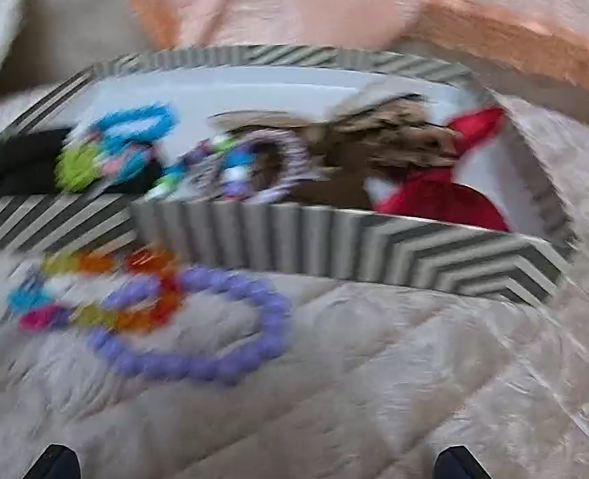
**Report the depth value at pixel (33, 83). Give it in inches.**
20 inches

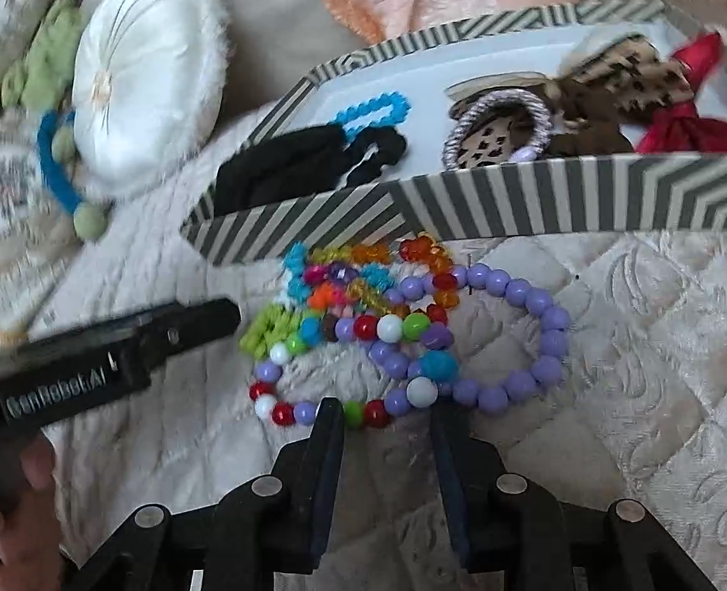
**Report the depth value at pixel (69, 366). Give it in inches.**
3 inches

